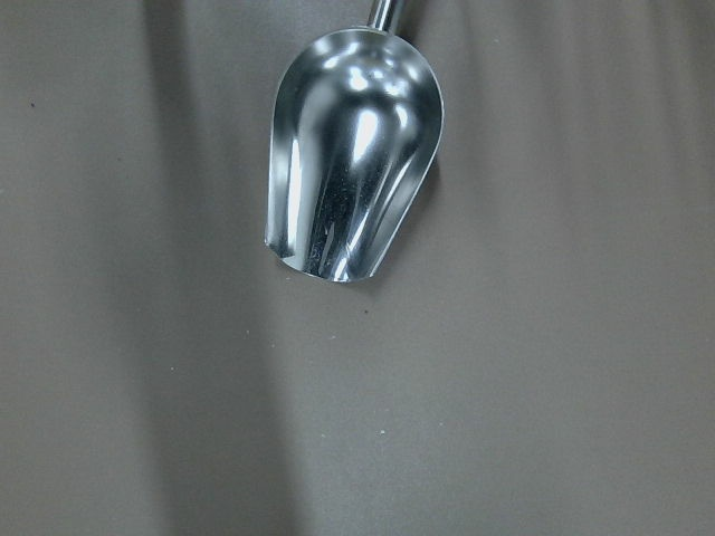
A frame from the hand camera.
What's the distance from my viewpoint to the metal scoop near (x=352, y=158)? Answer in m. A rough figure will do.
0.30 meters

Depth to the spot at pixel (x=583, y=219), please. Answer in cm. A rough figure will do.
33 centimeters

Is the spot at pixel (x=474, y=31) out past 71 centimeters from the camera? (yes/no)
No

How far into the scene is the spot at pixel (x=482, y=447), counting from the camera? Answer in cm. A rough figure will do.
34 centimeters

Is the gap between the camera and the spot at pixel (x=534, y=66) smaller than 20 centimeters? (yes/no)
No

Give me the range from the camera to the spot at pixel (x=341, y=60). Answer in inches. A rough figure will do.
11 inches

